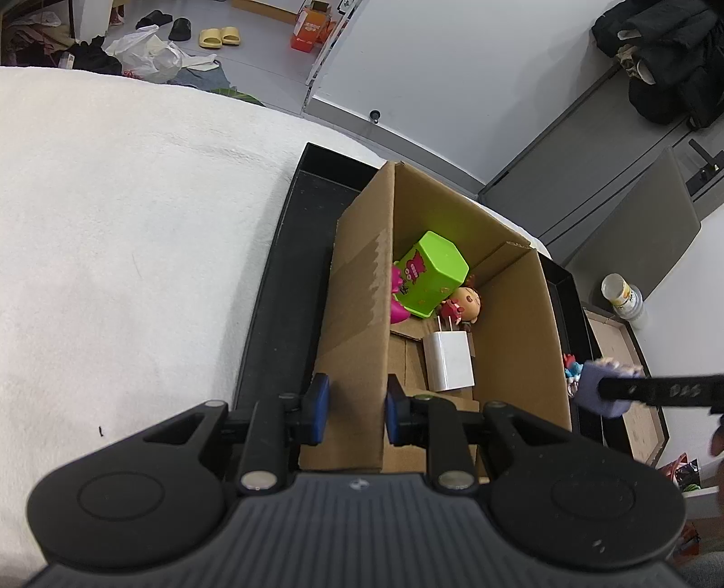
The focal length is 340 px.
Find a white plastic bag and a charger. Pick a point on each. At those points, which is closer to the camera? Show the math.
White plastic bag: pixel (154, 60), depth ~ 70.3 cm
Charger: pixel (448, 362), depth ~ 25.7 cm
Compare the depths: 25.7 < 70.3
Closer: charger
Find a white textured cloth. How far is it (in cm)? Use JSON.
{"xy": [141, 196], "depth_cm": 22.8}
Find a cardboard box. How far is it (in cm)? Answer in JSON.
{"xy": [516, 364], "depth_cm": 25.3}
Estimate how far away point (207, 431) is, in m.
0.074
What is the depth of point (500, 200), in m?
1.423
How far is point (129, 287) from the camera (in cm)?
19.6
